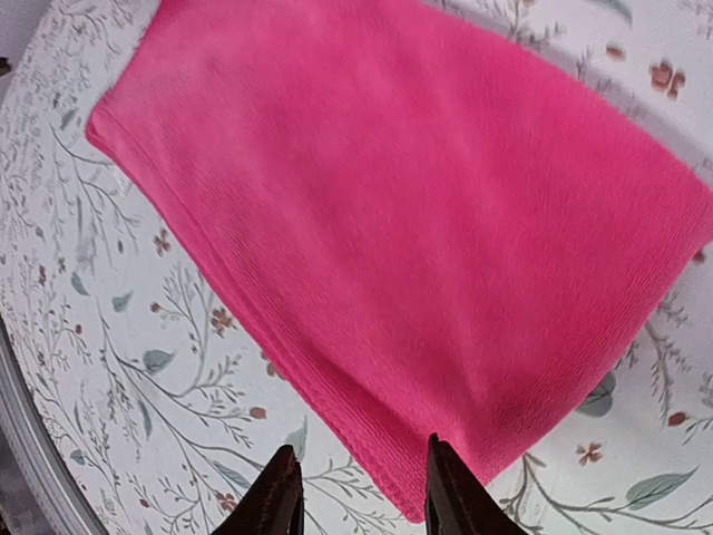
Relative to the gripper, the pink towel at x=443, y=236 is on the right.
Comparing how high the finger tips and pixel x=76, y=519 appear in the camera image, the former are higher.
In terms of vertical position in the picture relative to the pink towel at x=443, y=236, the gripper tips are further down.
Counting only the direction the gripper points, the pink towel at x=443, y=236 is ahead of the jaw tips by 5 cm.
